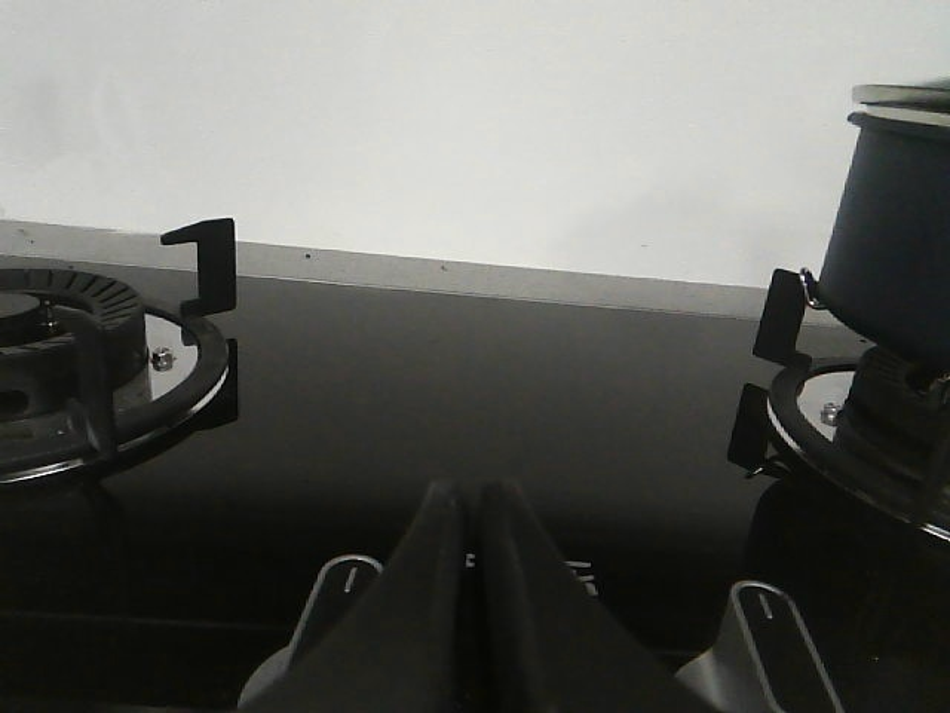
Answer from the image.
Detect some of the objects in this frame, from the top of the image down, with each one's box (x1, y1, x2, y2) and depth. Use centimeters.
black gas stove burner: [0, 218, 236, 483]; 24.8 cm
black gas stove burner: [730, 270, 950, 538]; 31.8 cm

